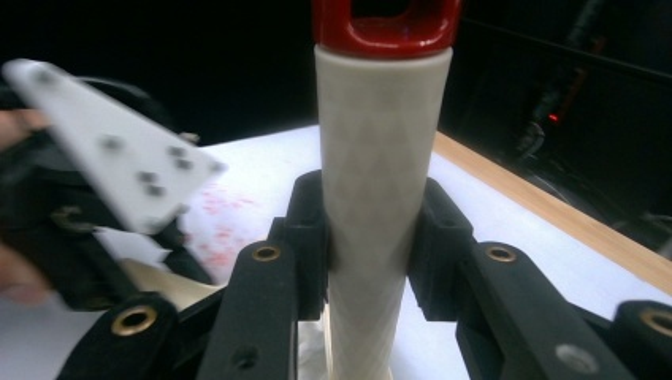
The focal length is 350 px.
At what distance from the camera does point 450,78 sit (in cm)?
130.9

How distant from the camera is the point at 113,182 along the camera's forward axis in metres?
0.131

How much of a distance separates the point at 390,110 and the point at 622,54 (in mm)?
1945

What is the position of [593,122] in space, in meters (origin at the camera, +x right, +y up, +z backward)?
(1.172, 0.305, -1.552)

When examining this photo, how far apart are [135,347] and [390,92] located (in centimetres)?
5.8

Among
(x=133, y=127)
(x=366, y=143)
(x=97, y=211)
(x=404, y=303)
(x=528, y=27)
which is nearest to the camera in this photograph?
(x=366, y=143)

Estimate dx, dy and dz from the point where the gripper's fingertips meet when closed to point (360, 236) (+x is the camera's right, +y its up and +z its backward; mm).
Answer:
(-3, -4, 32)

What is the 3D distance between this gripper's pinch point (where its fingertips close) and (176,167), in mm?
96

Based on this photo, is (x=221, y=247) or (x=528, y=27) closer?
(x=221, y=247)

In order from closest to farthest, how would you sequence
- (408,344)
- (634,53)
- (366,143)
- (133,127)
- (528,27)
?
(366,143)
(133,127)
(408,344)
(528,27)
(634,53)

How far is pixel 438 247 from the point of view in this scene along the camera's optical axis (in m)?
0.076

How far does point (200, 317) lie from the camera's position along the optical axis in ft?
0.219

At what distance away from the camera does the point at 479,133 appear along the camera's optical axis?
1.382 m

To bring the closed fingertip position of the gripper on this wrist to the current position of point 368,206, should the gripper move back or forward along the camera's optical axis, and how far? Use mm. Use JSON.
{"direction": "back", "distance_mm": 37}

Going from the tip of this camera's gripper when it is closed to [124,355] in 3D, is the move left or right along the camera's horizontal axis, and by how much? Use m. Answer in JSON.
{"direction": "left", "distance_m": 0.040}

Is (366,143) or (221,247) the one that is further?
(221,247)

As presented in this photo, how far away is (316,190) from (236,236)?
0.764 ft

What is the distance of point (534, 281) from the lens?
0.207 feet

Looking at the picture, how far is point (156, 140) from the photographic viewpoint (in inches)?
5.85

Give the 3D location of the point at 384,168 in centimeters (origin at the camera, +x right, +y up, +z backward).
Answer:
(1.0, 0.4, -7.0)

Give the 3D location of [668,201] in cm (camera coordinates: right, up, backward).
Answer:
(127.0, -4.6, -130.8)

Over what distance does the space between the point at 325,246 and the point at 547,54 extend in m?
1.174

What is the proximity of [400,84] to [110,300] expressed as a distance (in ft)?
0.648

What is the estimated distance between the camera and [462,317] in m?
0.076

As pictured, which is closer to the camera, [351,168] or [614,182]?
[351,168]

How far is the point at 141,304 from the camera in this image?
0.198 ft

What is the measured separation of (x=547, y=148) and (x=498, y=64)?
0.794m
